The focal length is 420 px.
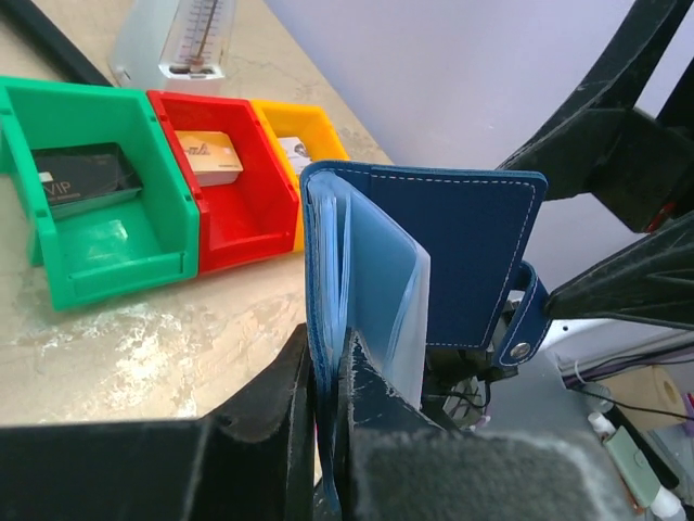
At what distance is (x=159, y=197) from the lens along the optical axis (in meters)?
0.401

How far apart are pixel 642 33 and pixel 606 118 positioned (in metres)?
0.037

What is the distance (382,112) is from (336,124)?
3.81 inches

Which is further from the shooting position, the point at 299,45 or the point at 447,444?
the point at 299,45

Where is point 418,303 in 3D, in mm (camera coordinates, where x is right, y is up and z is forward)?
(20, -12, 129)

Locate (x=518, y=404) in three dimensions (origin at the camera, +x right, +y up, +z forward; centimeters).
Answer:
(26.3, -22.4, 67.0)

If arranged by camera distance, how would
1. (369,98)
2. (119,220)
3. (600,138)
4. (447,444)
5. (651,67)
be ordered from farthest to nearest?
1. (369,98)
2. (119,220)
3. (600,138)
4. (651,67)
5. (447,444)

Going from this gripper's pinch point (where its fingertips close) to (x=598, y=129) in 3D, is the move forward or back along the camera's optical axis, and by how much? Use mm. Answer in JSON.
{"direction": "forward", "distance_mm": 60}

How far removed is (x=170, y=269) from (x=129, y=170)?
0.366 feet

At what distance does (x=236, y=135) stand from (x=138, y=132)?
0.394 feet

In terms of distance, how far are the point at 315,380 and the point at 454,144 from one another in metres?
0.694

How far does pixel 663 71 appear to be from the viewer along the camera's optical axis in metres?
0.549

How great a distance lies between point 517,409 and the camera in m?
0.662

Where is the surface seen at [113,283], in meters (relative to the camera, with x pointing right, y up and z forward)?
(-0.199, -0.016, 0.347)

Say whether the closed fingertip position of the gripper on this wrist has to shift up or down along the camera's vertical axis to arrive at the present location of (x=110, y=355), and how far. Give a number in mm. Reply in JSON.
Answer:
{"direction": "down", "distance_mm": 53}

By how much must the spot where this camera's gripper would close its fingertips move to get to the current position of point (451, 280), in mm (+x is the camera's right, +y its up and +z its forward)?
(46, 18, 16)

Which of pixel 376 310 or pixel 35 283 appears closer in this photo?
pixel 376 310

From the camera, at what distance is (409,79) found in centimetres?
71.8

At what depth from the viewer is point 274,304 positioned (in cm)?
48.2

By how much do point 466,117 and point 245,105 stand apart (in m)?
0.388

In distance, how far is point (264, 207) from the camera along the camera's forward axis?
49.6 cm

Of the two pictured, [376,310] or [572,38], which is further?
[572,38]

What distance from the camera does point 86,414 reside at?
32.7 centimetres

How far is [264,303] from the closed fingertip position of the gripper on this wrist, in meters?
0.339

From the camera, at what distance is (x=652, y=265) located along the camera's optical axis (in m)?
0.157

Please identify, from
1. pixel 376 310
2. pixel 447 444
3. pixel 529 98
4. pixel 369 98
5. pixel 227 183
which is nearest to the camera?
pixel 447 444

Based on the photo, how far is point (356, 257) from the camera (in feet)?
0.436
